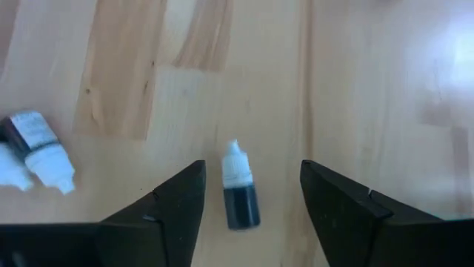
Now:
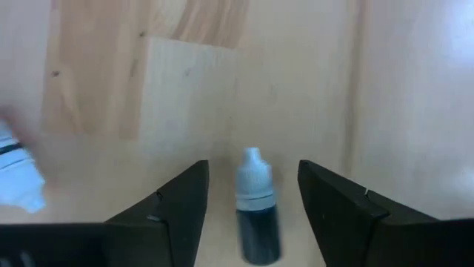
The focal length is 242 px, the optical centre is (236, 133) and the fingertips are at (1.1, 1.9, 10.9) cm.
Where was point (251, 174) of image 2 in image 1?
[233, 161]
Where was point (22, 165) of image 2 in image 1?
[60, 155]
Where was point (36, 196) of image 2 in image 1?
[69, 180]
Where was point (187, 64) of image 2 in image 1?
[185, 86]
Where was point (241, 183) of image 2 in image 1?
[226, 168]
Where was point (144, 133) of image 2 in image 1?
[151, 137]
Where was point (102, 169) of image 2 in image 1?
[119, 163]
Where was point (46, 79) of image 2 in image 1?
[80, 95]
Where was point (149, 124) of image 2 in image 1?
[155, 131]
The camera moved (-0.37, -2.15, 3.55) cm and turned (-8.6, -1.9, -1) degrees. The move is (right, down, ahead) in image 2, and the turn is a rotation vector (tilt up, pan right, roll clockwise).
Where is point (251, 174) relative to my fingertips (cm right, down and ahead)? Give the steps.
In image 1: (233, 161)
Lens distortion: small
Without the rotation = (233, 161) rotated by (8.6, 1.9, 1) degrees = (241, 125)
Parallax in y = 125 − 174 = -49 px
Pixels from centre = 125 − 133 = -8 px
Depth = (focal length × move down − pixels from centre × move ahead) ÷ parallax = (242 × (-2.15) − (-8) × 3.55) ÷ (-49) = (-520.3 − (-28.4)) ÷ (-49) = -491.9 ÷ (-49) = 10.0 cm
Right of the camera = (x − centre x) × depth ÷ focal length = (251 − 236) × 10.0 ÷ 242 = 0.6 cm
Down from the camera = (y − centre y) × depth ÷ focal length = (174 − 133) × 10.0 ÷ 242 = 1.7 cm
From the fingertips = (right, down, depth) − fingertips = (0.6, 1.7, 10.0) − (1.1, 1.9, 10.9) = (-0.5, -0.2, -0.9) cm
Between the fingers? yes
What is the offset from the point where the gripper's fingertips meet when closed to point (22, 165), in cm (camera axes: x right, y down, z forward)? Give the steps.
In image 1: (60, 155)
Lens distortion: small
Without the rotation = (60, 155) rotated by (8.6, 1.9, 1) degrees = (72, 116)
Parallax in x = 72 − 22 = 50 px
Pixels from centre = 72 − 236 = -164 px
Depth = (focal length × move right − pixels from centre × move ahead) ÷ parallax = (242 × (-0.37) − (-164) × 3.55) ÷ 50 = (-89.54 − (-582.2)) ÷ 50 = 492.66 ÷ 50 = 9.9 cm
Right of the camera = (x − centre x) × depth ÷ focal length = (22 − 236) × 9.9 ÷ 242 = -8.8 cm
Down from the camera = (y − centre y) × depth ÷ focal length = (165 − 133) × 9.9 ÷ 242 = 1.3 cm
From the fingertips = (right, down, depth) − fingertips = (-8.8, 1.3, 9.9) − (1.1, 1.9, 10.9) = (-9.9, -0.6, -1.0) cm
Between the fingers? no
